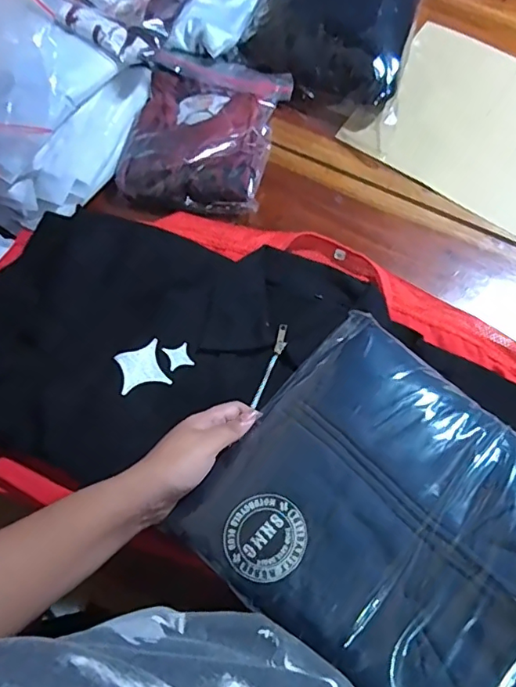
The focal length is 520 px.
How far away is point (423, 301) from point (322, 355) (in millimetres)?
160

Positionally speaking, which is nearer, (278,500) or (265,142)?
(278,500)

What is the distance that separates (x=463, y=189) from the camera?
0.68m

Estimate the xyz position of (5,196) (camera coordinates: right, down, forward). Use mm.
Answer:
(-281, -161, 637)

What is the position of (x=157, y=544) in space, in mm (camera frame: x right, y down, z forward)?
(-84, 173, 445)

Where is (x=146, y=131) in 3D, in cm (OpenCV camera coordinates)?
(-13.5, -26.1, 69.6)

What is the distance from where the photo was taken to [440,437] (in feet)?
1.38

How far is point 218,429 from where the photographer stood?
0.45 meters

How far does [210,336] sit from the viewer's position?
0.54m

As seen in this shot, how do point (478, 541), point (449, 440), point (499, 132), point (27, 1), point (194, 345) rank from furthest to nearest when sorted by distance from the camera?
point (499, 132)
point (27, 1)
point (194, 345)
point (449, 440)
point (478, 541)

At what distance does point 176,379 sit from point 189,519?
150mm

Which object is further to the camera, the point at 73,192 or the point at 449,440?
the point at 73,192

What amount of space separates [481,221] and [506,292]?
109 mm

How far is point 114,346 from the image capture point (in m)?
0.53

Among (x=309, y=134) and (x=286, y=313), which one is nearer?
(x=286, y=313)

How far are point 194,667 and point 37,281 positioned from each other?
43.0 cm

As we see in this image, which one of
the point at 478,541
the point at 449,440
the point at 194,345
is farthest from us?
the point at 194,345

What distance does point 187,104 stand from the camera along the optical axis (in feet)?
2.35

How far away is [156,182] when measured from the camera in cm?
66.9

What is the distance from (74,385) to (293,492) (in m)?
0.23

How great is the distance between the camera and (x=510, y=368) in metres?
0.54

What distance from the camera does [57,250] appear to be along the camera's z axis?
0.60 meters

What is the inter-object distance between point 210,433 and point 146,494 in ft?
0.23
